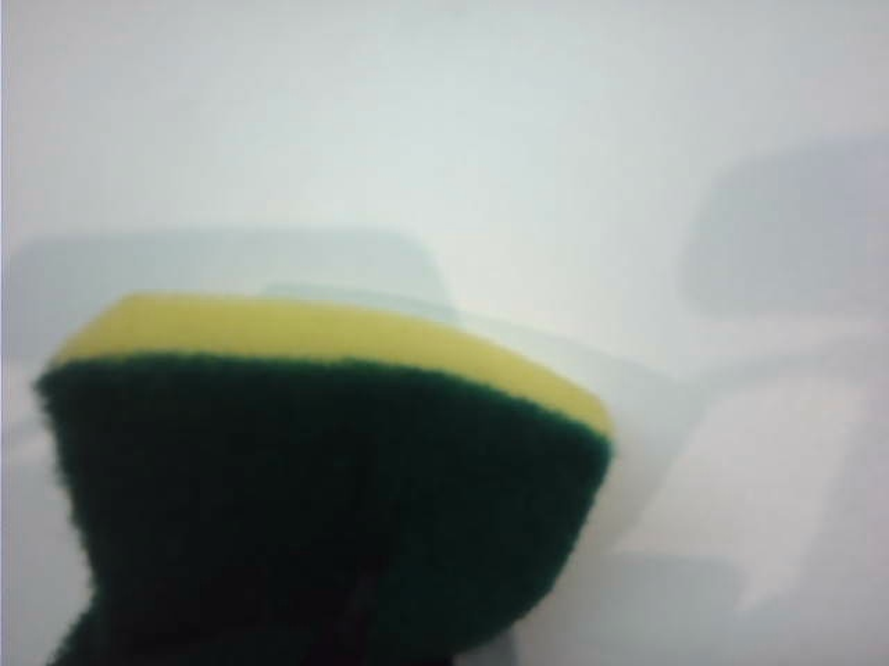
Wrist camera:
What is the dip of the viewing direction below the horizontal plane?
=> approx. 79°
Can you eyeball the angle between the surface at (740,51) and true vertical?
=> approx. 90°
